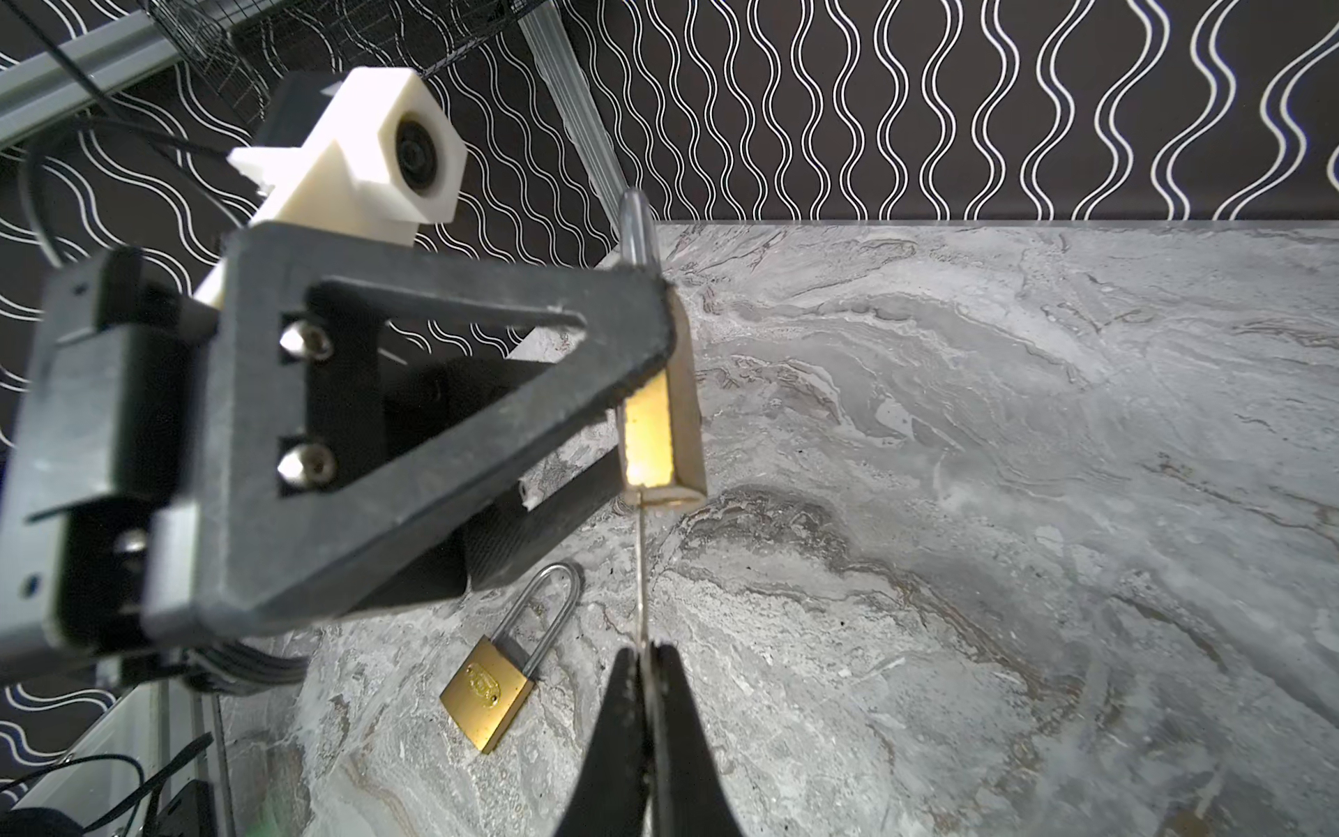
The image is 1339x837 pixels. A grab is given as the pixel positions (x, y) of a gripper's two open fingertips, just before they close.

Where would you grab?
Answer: [[444, 762], [529, 629]]

